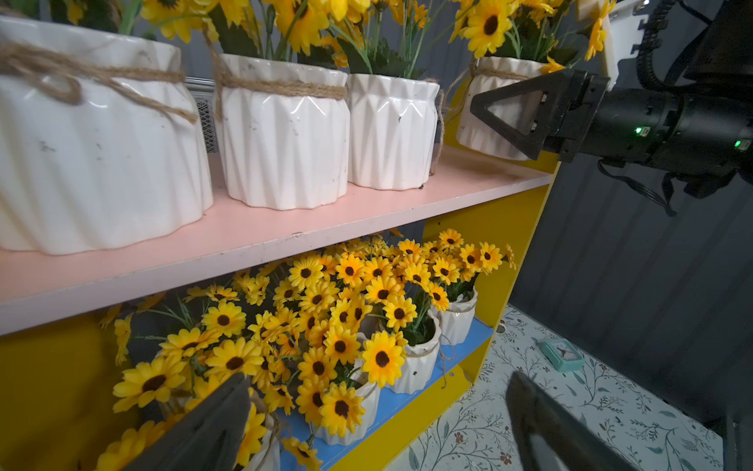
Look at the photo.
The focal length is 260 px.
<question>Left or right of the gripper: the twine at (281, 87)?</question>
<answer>left</answer>
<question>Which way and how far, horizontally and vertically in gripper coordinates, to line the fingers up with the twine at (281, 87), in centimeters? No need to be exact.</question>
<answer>left 5 centimeters and up 9 centimeters</answer>
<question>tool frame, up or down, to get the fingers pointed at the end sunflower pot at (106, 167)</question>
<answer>up</answer>
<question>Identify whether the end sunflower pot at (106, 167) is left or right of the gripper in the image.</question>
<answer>left</answer>
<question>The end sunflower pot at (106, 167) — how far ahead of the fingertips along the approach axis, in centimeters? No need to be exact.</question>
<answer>4 centimeters</answer>
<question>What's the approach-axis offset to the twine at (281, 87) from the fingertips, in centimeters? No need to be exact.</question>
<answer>10 centimeters</answer>
